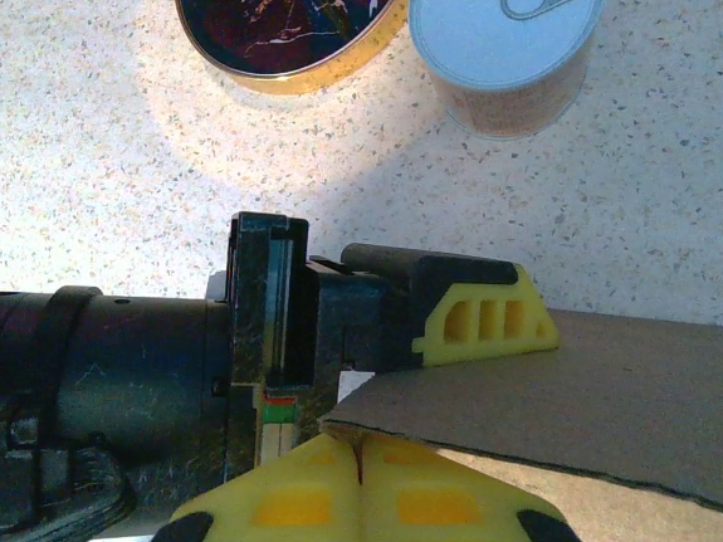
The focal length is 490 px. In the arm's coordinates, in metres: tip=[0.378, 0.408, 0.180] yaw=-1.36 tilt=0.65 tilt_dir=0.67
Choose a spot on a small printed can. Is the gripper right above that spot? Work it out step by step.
Small printed can: at (501, 38)
Going straight down, the gripper lands at: (465, 380)
Error right in the picture ≈ 0.026 m
Error up in the picture ≈ 0.138 m
Picture right, in the arm's axes = (cos(yaw), sin(yaw)) = (cos(-1.36), sin(-1.36)) = (0.209, -0.978)
Picture up, in the arm's axes = (-sin(yaw), cos(yaw)) = (0.978, 0.209)
Move = error right · picture right + error up · picture up = 0.026 · (0.209, -0.978) + 0.138 · (0.978, 0.209) = (0.140, 0.003) m
New position = tip + move = (0.378, 0.408) + (0.140, 0.003) = (0.518, 0.411) m
Length of the move = √(0.140² + 0.003²) = 0.140 m
Lined up (within 0.02 m)? 0.140 ≥ 0.02, so no
